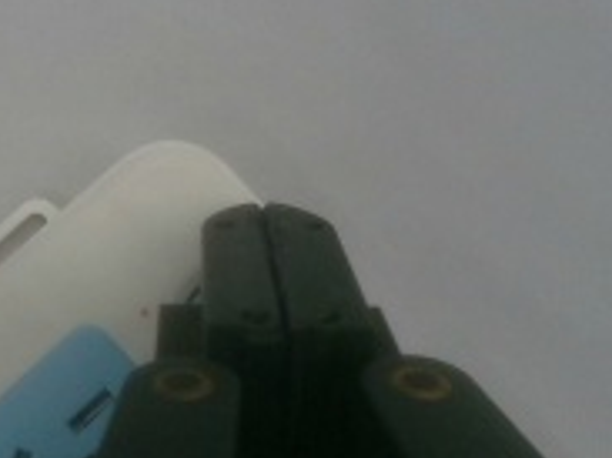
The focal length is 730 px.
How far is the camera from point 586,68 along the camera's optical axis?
0.533 ft

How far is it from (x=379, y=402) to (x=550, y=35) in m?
0.12

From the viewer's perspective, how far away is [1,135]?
134 mm

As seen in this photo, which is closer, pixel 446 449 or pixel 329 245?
pixel 446 449

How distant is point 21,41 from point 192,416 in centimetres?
9.9

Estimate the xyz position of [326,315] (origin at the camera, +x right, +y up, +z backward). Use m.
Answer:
(0.002, -0.009, -0.081)

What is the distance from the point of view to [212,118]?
5.66 inches

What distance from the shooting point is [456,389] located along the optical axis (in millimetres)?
73

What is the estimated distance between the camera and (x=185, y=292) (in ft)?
0.36

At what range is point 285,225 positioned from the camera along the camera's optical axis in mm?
102

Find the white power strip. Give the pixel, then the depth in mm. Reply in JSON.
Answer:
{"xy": [41, 302], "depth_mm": 106}

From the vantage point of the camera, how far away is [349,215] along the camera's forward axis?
14.9 cm

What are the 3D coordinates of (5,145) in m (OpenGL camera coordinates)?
(-0.058, 0.016, -0.134)

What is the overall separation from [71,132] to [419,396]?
93 millimetres

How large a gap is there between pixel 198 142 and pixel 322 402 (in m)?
0.08

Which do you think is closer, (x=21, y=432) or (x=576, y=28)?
(x=21, y=432)

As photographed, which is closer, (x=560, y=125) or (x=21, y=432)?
(x=21, y=432)

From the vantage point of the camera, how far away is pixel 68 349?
4.18 inches
